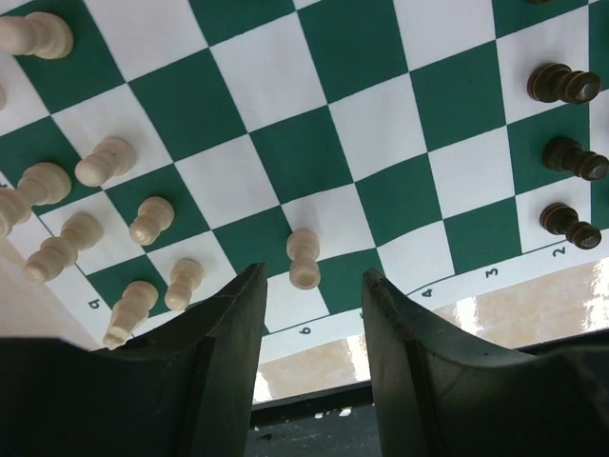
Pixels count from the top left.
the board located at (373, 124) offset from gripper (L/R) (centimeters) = right 2.7
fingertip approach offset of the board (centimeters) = 6.0
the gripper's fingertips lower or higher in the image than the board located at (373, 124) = lower
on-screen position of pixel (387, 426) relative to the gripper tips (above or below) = below
